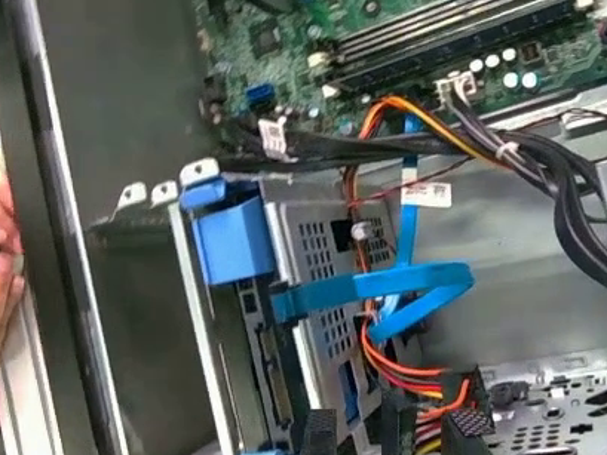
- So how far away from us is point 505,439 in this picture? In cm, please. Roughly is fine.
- 25 centimetres
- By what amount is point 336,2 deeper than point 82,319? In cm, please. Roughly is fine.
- 11 centimetres
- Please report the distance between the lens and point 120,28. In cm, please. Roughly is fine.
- 32 centimetres
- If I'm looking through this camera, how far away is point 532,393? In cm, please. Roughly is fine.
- 30 centimetres
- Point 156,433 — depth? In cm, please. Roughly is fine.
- 28 centimetres
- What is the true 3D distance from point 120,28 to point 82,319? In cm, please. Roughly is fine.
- 17 centimetres
